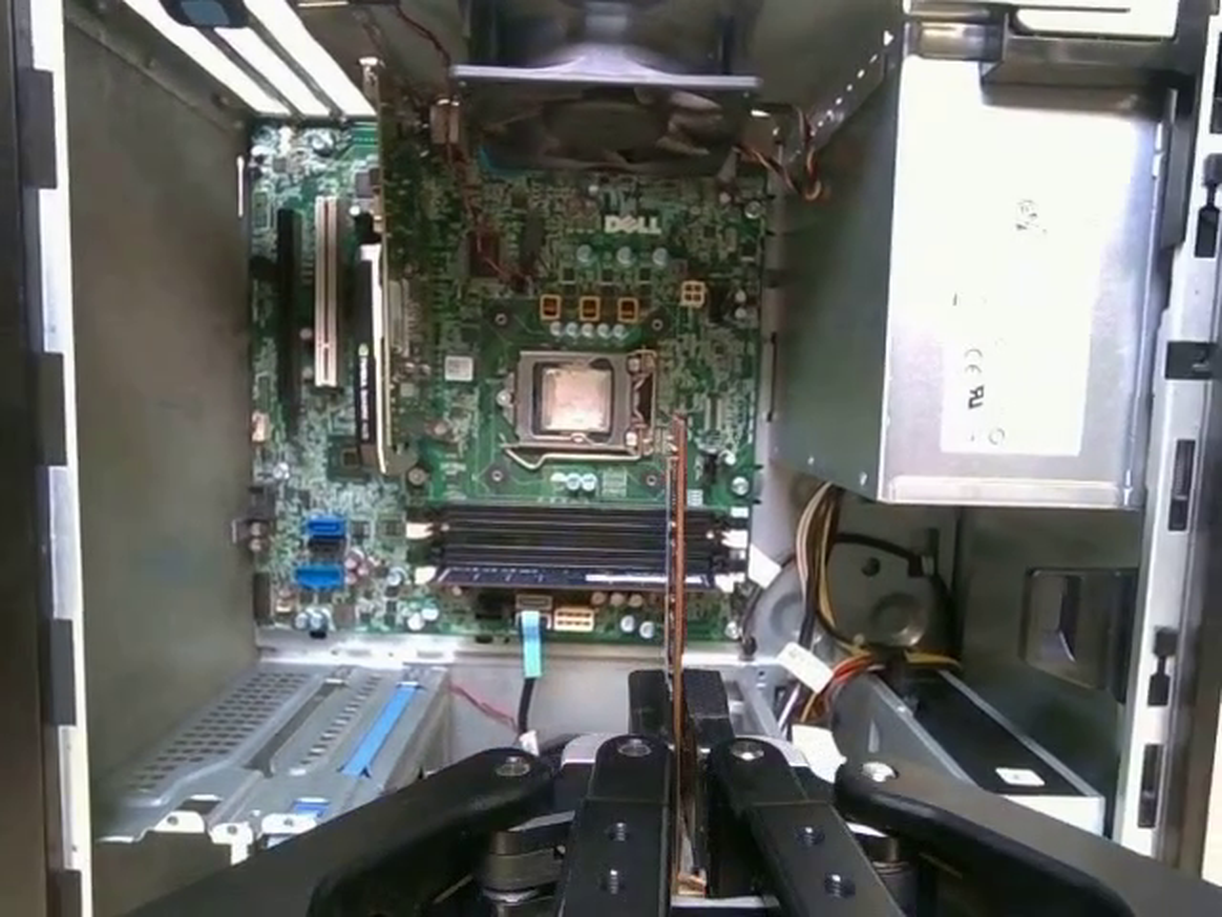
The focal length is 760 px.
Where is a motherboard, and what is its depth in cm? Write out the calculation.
Pixel: (485, 339)
Opposite edges: (253, 363), (759, 380)
Apparent size = sqrt((759 - 253)^2 + (380 - 363)^2) = 506 px
Real size: about 24.4 cm
Distance = focal length * real size / apparent size = 760 * 24.4 / 506 = 36.6 cm
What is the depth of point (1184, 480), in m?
0.22
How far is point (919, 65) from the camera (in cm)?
21.4
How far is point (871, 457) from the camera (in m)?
0.23
